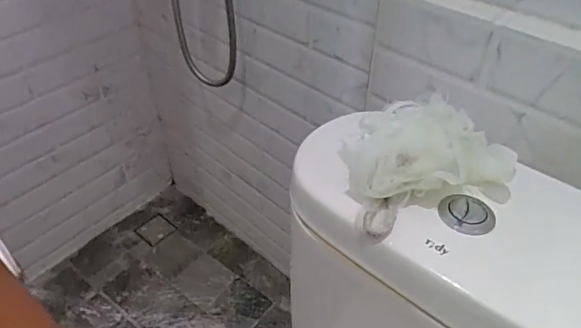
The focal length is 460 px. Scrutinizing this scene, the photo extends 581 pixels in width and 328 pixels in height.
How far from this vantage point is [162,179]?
4.979 ft

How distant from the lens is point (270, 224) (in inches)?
48.05

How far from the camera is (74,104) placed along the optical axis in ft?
3.778

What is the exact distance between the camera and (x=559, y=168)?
0.516 m

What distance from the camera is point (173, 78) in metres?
1.188

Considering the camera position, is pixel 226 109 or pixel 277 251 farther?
pixel 277 251

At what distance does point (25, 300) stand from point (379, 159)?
0.281 meters

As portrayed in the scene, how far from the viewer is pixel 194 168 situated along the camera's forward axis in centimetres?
138.7

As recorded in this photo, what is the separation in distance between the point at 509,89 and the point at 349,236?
26.3 cm

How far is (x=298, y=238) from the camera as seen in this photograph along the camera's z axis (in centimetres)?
55.1

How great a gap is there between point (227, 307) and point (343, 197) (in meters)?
0.885

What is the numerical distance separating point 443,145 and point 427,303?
5.27 inches

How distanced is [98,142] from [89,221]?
316mm

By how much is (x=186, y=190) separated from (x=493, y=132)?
3.741 feet

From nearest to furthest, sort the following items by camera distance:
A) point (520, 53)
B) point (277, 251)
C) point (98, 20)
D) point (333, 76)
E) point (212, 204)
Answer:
1. point (520, 53)
2. point (333, 76)
3. point (98, 20)
4. point (277, 251)
5. point (212, 204)

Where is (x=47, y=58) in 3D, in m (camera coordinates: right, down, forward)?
(-0.559, -0.241, 1.056)

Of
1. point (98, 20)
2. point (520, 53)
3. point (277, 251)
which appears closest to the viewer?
point (520, 53)

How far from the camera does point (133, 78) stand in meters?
1.263

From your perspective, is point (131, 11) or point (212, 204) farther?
point (212, 204)

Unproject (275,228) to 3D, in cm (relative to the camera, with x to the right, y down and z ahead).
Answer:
(-4.1, 17.3, 122.5)

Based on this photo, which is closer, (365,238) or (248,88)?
(365,238)

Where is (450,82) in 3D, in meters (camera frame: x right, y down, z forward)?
(0.199, -0.102, 0.571)

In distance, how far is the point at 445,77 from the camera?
571 millimetres
